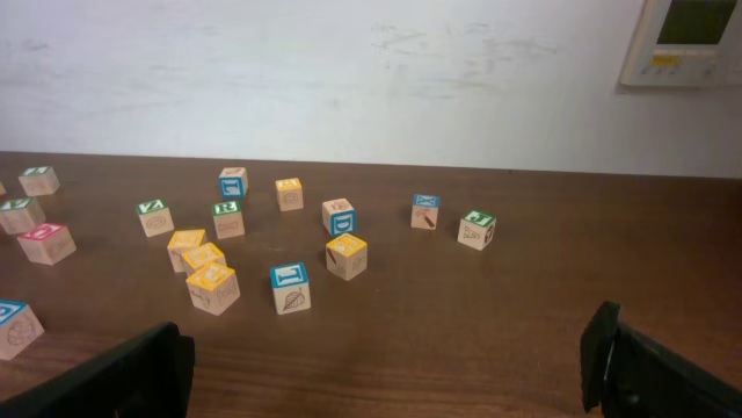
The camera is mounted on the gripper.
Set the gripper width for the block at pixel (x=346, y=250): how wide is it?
About 0.040 m.
